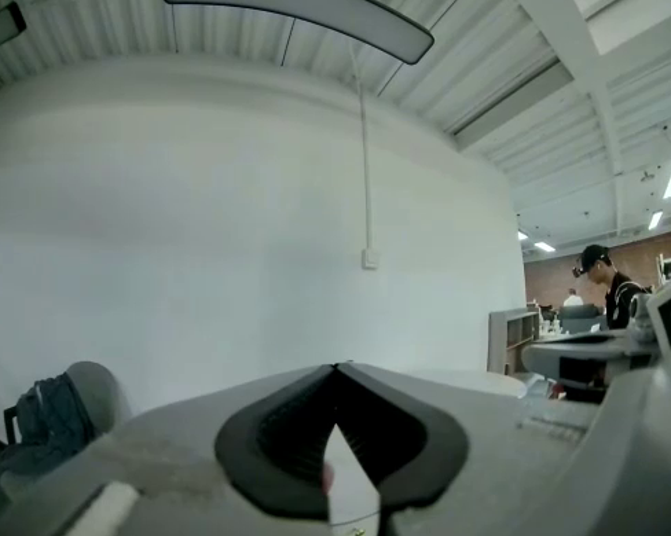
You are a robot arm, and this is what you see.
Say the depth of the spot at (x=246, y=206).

802 millimetres from the camera.

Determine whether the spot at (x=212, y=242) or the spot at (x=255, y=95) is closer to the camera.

The closer one is the spot at (x=212, y=242).

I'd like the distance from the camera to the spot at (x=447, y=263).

1233 millimetres, roughly.

